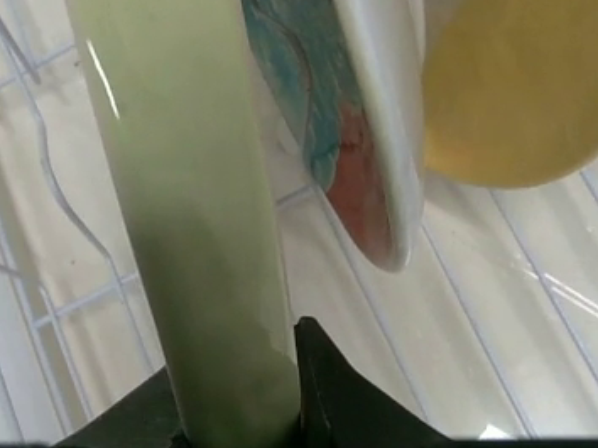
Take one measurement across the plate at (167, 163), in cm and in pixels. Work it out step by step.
True size ≈ 1.7 cm
Endpoints: (112, 175), (259, 144)
Size in the image = √((259 − 112)² + (175 − 144)²) = 150 px
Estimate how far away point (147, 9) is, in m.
0.07
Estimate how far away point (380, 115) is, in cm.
12.0
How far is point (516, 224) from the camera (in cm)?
27.5
